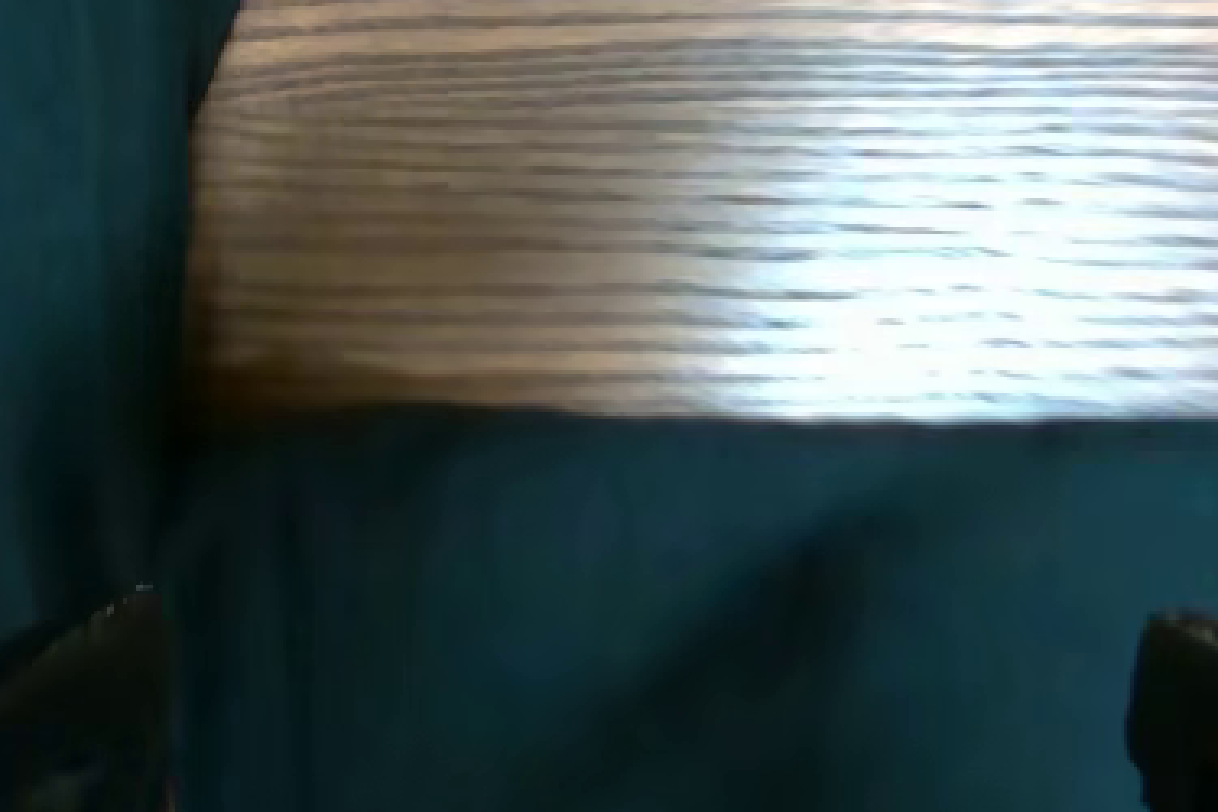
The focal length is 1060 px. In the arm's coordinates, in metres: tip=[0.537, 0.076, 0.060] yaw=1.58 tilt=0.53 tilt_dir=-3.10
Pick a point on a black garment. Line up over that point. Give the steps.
Black garment: pixel (566, 631)
Where the gripper would land: (660, 529)
Gap right in the picture ≈ -0.013 m
Gap up in the picture ≈ -0.015 m
Picture right, in the arm's axes = (cos(yaw), sin(yaw)) = (cos(1.58), sin(1.58)) = (-0.009, 1.000)
Picture up, in the arm's axes = (-sin(yaw), cos(yaw)) = (-1.000, -0.009)
Move = gap right × picture right + gap up × picture up = -0.013 × (-0.009, 1.000) + (-0.015) × (-1.000, -0.009) = (0.015, -0.013) m
New position = tip + move = (0.537, 0.076) + (0.015, -0.013) = (0.552, 0.063) m
Length of the move = √(0.015² + (-0.013)²) = 0.01985 m
Lined up already (within 0.02 m)? 0.01985 < 0.02, so yes
